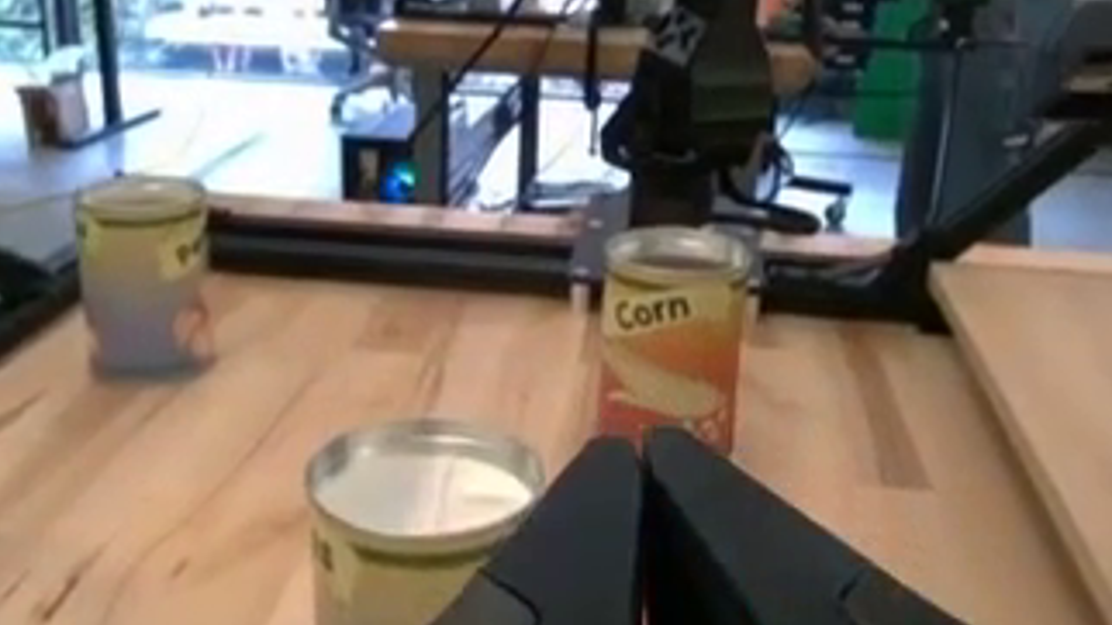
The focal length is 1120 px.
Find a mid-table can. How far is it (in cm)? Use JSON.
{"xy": [139, 215], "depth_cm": 56.1}
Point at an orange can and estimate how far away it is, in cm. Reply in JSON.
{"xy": [675, 284], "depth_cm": 48.7}
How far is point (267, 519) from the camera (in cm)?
47.1
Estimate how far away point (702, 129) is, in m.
0.68
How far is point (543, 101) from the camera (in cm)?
298.4
